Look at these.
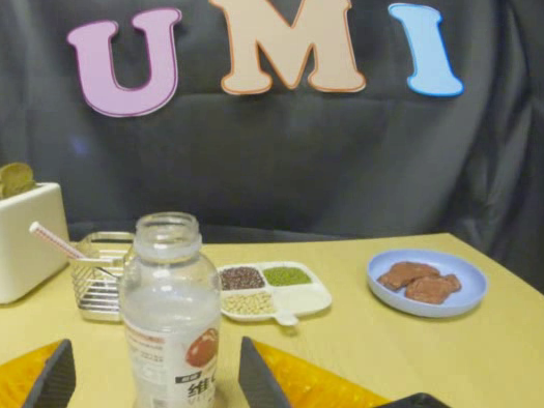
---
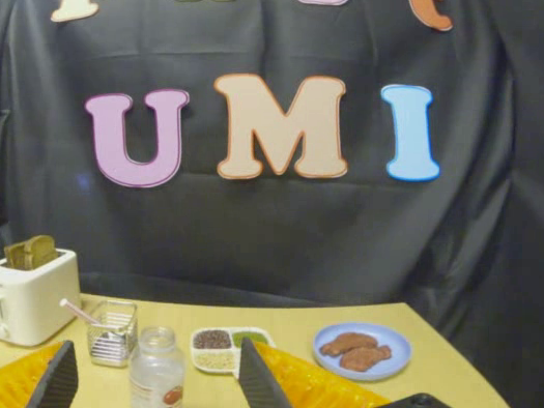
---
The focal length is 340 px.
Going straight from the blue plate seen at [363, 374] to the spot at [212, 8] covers 105.0 centimetres.
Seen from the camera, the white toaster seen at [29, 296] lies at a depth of 42.3 centimetres.
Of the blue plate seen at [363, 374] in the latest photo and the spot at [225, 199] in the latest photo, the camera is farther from the spot at [225, 199] in the latest photo.
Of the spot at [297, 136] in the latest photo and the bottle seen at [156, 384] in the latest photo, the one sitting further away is the spot at [297, 136] in the latest photo.
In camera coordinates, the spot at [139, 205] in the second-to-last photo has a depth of 76.0 centimetres.
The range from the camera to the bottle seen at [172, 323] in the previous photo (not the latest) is 15.9 centimetres.
